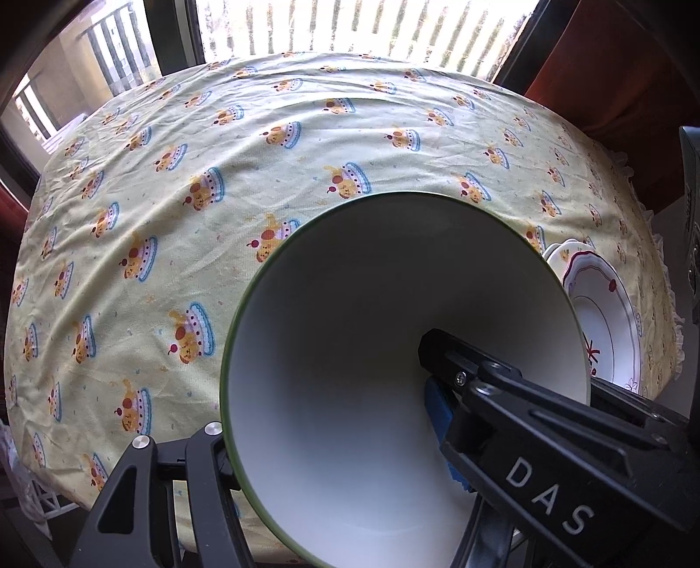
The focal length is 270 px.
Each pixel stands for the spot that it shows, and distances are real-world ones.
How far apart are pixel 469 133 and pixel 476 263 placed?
0.24 m

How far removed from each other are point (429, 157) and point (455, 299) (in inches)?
6.71

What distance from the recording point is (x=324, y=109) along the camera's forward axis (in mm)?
218

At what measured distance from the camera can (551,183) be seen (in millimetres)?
246

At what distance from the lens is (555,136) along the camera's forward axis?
0.30 metres

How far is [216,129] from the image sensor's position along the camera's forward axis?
197 mm

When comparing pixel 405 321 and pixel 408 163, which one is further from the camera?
pixel 408 163

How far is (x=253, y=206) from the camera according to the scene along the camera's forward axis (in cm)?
17.8

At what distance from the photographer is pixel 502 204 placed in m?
0.21

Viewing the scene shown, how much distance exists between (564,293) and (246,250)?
0.18 meters

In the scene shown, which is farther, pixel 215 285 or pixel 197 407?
pixel 215 285

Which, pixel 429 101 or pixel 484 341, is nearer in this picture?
pixel 484 341

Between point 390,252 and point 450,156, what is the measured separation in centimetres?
19.3

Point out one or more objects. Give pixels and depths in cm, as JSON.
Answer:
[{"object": "tablecloth", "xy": [175, 197], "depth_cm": 16.5}]

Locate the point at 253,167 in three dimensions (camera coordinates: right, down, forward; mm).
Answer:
(-80, -112, 187)

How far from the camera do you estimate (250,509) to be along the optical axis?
12.5cm

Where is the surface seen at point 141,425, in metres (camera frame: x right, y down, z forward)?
(-0.145, 0.082, 0.128)

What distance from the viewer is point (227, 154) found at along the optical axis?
7.33 inches
